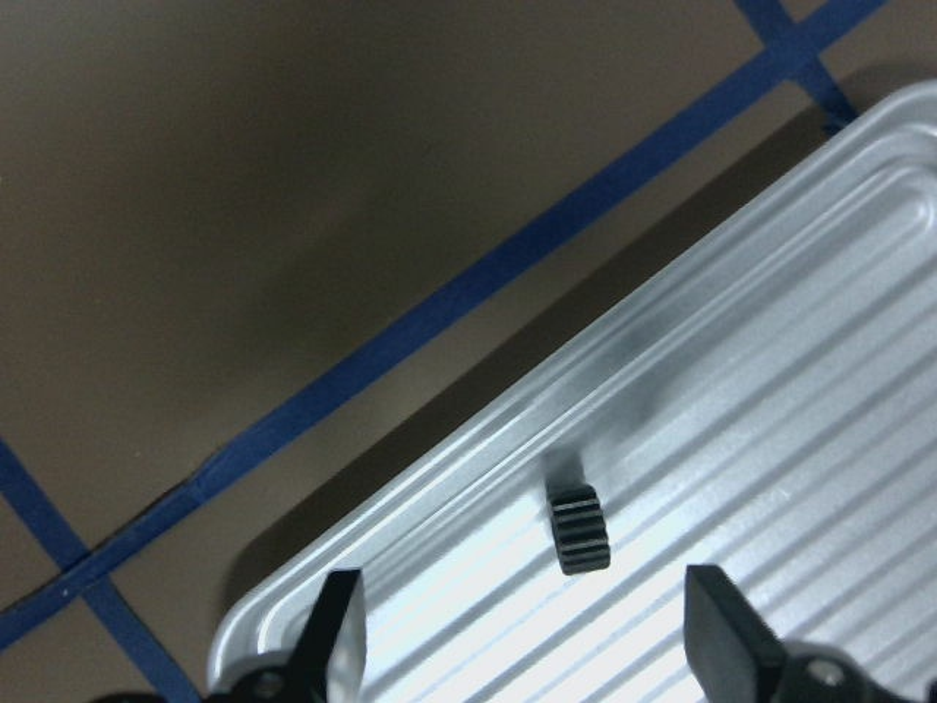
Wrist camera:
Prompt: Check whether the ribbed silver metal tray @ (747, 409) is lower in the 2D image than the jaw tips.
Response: No.

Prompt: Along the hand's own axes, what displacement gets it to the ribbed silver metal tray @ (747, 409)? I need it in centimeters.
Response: The fingertips need to go 6.4 centimetres to the right, 3.9 centimetres up and 3.2 centimetres forward.

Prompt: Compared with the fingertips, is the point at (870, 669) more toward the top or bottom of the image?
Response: The point at (870, 669) is nearer the bottom of the image than the fingertips.

